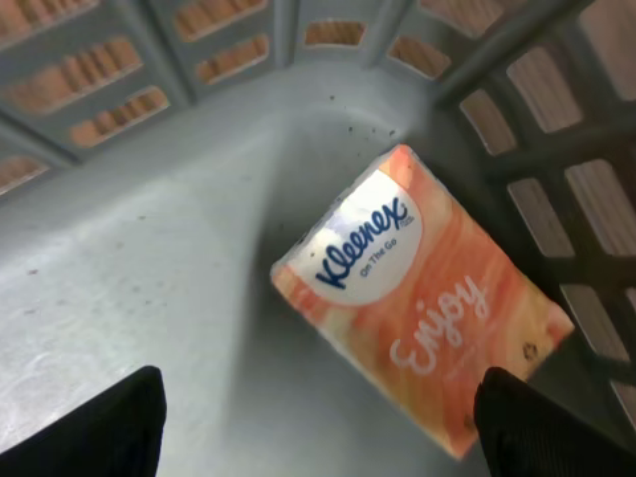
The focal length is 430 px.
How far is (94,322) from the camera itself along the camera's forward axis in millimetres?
131

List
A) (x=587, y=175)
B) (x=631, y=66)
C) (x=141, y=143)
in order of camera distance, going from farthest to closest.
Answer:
(x=141, y=143) → (x=587, y=175) → (x=631, y=66)

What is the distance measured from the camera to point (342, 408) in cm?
14.0

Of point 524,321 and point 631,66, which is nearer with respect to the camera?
point 631,66

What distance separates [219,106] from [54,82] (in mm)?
50

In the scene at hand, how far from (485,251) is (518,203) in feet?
0.079

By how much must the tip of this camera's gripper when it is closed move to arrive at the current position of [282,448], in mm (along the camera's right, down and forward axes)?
(-10, 34, 43)

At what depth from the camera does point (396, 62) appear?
0.131 metres

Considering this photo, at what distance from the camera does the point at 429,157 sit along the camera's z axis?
0.464ft

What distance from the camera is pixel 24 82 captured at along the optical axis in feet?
0.260

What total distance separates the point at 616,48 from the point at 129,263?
13.3cm

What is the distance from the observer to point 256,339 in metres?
0.137

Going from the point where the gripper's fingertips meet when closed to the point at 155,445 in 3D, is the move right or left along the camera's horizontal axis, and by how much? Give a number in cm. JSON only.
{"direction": "left", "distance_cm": 3.6}

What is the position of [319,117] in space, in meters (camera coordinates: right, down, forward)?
(0.001, -0.039, 0.139)

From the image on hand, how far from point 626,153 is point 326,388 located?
10.4cm

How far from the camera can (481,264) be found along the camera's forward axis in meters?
0.118

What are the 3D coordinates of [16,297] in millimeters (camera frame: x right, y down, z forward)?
(-91, 18, 128)

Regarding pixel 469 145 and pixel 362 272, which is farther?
pixel 469 145

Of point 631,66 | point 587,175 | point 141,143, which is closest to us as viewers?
point 631,66

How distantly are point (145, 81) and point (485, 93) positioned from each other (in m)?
0.089

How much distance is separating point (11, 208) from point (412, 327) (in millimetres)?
116

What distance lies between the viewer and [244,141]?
0.136 m

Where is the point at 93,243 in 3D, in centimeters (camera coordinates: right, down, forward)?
(-6.9, 0.1, 13.1)

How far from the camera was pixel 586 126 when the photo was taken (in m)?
0.096

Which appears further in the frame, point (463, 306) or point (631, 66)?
point (463, 306)

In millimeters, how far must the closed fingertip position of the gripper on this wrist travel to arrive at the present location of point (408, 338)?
31

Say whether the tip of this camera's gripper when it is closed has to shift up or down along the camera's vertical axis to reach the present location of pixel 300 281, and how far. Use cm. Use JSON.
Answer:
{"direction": "up", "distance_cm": 2.3}
